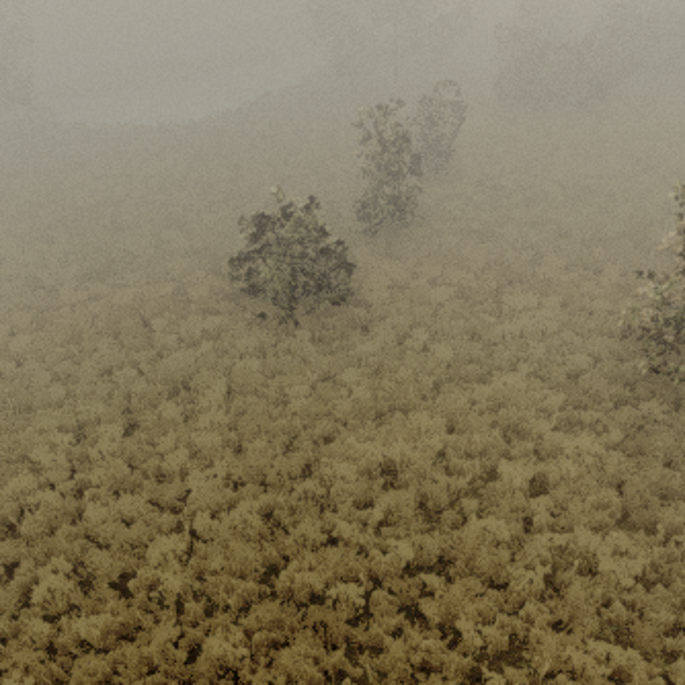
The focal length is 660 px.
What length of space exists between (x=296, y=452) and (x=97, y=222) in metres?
17.8

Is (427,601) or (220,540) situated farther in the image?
(220,540)

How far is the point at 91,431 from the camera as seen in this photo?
42.3 feet

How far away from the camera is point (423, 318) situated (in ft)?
55.0

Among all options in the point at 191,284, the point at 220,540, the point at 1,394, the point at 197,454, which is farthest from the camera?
the point at 191,284

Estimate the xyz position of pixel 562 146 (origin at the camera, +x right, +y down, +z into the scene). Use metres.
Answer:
(9.21, -8.06, 31.90)

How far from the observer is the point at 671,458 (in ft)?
38.3

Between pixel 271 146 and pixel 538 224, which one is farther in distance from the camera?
pixel 271 146

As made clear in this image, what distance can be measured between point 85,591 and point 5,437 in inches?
168

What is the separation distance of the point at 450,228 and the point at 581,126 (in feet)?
49.2

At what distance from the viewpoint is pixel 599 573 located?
958 centimetres

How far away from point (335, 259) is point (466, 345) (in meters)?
3.80

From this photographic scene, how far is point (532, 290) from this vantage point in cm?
1803

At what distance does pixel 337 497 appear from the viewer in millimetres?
10860

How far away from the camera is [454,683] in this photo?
7.67 m

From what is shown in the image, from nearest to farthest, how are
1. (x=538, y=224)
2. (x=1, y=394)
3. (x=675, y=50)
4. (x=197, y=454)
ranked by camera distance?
(x=197, y=454) → (x=1, y=394) → (x=538, y=224) → (x=675, y=50)

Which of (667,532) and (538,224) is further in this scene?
(538,224)

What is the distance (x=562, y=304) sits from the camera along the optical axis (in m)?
17.7

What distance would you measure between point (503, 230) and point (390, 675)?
16.1 metres

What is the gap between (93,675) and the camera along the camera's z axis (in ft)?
25.8

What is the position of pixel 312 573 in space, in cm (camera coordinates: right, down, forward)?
(-43, 336, 916)

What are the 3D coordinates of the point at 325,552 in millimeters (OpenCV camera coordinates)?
(-265, 3200, 9641)
